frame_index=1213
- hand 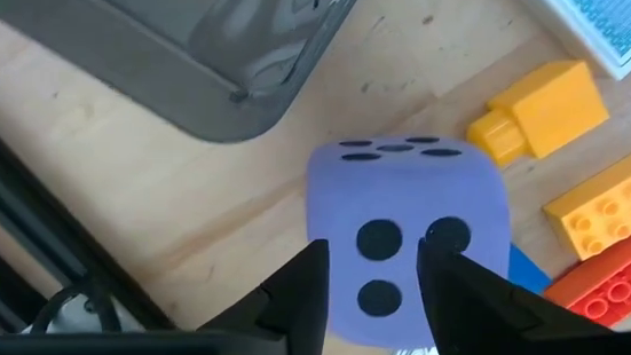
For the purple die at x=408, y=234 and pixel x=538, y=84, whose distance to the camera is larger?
Pixel x=538, y=84.
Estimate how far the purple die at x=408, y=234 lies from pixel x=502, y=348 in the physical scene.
~7.0 centimetres.
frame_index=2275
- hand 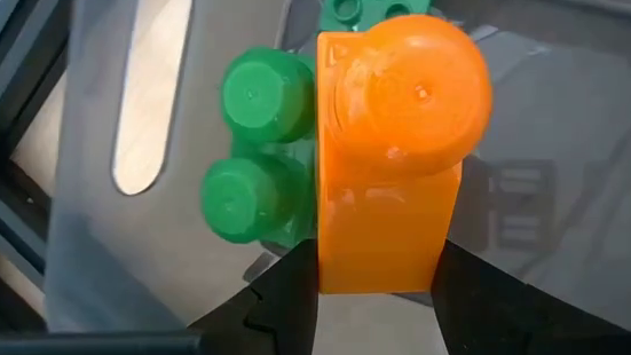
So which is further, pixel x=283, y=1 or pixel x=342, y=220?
Pixel x=283, y=1.
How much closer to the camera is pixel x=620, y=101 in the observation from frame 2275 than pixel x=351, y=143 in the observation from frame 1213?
6.4 centimetres.
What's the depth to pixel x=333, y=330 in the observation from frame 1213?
~14.3 centimetres.
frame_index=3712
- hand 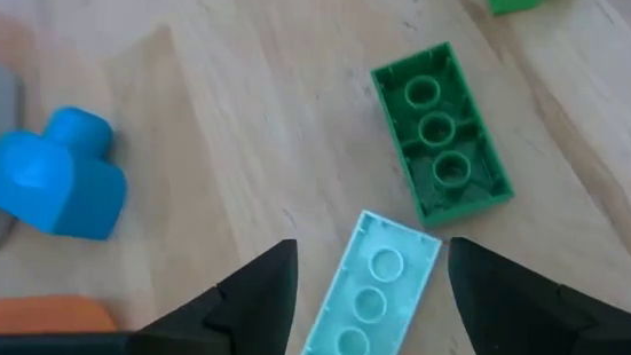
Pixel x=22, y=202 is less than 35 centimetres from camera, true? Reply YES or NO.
YES.
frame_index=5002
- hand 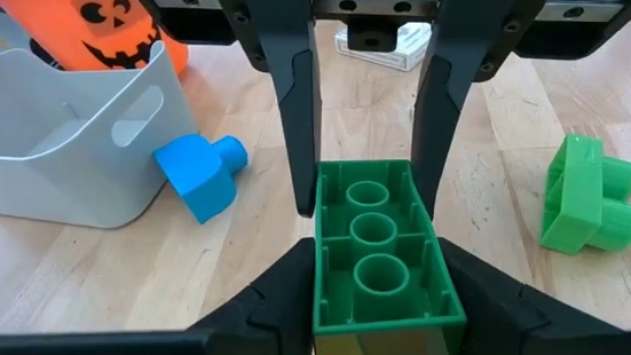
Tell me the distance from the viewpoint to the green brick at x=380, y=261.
~9.0 centimetres.
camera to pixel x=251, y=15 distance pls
~11.8 centimetres.
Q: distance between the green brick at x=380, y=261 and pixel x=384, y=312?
~1.2 centimetres.
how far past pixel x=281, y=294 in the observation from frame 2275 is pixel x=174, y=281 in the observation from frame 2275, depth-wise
~9.6 centimetres.
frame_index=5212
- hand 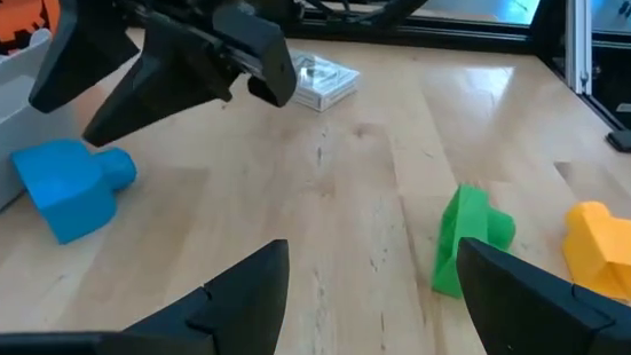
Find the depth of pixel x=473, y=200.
~22.1 centimetres.
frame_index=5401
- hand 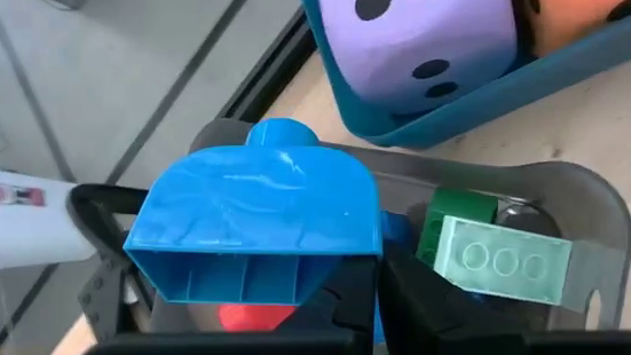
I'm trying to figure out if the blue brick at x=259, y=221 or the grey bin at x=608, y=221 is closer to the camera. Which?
The blue brick.
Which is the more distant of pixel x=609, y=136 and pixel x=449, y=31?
Pixel x=609, y=136.
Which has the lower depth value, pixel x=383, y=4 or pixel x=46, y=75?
Pixel x=383, y=4.
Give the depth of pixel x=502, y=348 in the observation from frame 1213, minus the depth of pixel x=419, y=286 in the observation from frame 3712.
-7.2 centimetres.
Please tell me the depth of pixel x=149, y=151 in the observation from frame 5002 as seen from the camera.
~28.5 centimetres.
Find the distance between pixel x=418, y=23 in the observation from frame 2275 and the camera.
~6.2 centimetres.
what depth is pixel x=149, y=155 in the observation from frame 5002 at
~28.5 centimetres.
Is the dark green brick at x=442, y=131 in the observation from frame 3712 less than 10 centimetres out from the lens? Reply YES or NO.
NO.
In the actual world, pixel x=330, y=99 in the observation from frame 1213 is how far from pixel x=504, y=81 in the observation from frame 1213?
~9.1 centimetres.
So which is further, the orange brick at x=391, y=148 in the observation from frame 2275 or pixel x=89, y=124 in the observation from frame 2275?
Pixel x=89, y=124 in the observation from frame 2275.
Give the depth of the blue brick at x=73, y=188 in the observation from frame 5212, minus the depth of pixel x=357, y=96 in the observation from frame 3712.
4.8 centimetres.
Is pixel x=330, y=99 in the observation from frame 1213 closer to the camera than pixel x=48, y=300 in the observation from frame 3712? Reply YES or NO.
NO.
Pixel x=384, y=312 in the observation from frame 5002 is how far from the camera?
~8.3 centimetres.
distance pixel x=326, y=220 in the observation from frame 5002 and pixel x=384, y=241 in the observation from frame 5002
~2.3 centimetres.
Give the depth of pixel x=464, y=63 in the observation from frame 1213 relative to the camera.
~18.6 centimetres.
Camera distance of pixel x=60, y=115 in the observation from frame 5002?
~39.8 centimetres.
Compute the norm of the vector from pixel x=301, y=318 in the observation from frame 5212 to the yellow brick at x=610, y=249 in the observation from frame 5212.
~17.5 centimetres.
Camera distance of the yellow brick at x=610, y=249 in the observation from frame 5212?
~19.5 centimetres.
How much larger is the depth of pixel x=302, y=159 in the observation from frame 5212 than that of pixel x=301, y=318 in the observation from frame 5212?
~10.6 centimetres.
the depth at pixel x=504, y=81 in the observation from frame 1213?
~18.7 centimetres.
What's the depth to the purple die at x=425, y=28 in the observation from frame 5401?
~15.1 centimetres.
